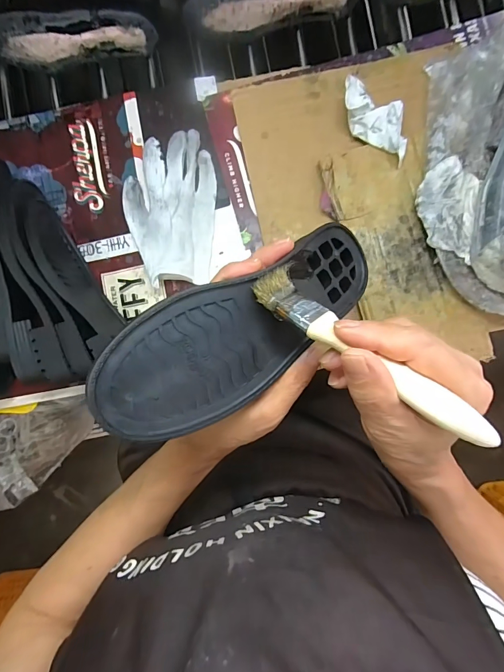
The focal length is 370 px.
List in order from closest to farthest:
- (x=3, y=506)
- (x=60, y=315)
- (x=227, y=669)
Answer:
(x=227, y=669) < (x=60, y=315) < (x=3, y=506)

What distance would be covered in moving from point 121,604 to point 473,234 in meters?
0.443

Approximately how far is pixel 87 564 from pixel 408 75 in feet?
1.866

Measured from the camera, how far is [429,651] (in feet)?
0.542

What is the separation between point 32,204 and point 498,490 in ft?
4.385

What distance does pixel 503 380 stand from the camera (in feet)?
3.989

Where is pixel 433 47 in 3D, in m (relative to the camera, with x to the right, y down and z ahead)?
(0.205, -0.327, 0.419)

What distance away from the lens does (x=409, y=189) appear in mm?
399

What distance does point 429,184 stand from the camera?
0.379 meters

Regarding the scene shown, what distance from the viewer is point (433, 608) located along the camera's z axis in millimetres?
194

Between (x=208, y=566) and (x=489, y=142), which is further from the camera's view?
(x=489, y=142)

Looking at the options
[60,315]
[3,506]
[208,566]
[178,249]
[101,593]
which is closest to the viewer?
[208,566]

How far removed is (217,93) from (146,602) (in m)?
0.476

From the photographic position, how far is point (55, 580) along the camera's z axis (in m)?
0.283

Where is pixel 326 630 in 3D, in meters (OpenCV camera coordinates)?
(0.034, 0.135, 0.169)

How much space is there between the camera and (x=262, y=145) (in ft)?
1.342

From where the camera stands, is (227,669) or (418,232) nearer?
(227,669)

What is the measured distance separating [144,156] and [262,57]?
41.9 centimetres

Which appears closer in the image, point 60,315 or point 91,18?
point 60,315

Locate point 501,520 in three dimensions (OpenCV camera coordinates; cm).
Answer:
(19.0, 14.0, 28.1)

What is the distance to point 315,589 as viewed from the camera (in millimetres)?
186

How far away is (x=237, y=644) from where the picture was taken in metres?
0.159

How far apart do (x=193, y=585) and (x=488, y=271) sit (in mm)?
376
